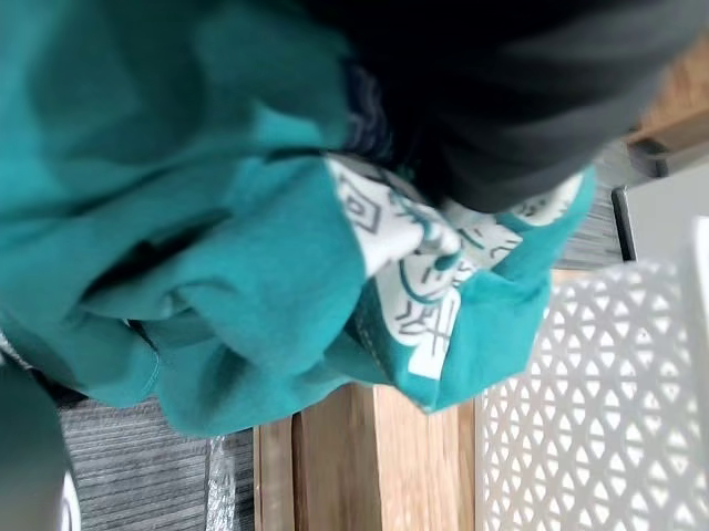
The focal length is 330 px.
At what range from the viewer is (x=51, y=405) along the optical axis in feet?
0.368

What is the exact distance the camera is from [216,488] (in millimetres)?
646

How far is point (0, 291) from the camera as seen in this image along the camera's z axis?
0.207 feet

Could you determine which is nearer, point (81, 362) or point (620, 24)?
point (620, 24)

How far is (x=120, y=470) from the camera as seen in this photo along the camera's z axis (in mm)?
589

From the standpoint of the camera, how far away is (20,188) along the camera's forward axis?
5.4cm

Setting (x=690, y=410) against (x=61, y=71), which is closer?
(x=61, y=71)

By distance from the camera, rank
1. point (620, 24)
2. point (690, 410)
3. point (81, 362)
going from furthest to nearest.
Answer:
point (690, 410) > point (81, 362) > point (620, 24)

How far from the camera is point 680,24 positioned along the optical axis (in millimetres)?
44

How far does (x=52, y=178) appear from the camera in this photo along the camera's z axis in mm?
55

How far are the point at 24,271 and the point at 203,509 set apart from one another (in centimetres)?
76.8

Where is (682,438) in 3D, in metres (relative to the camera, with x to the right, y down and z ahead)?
(0.165, 0.084, 0.171)

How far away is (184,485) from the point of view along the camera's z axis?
0.634m

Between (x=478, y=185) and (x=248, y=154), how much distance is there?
45 mm

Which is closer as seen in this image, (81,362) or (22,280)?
(22,280)

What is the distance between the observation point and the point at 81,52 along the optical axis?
0.049m

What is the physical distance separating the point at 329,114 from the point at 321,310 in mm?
35

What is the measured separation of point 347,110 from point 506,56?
0.087ft

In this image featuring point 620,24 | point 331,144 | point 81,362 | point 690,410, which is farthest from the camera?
point 690,410

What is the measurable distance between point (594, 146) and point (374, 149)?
3.9 centimetres

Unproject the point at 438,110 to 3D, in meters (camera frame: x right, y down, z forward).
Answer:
(0.013, -0.030, 0.060)

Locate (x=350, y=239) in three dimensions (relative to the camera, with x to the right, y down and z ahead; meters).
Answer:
(-0.002, -0.006, 0.059)
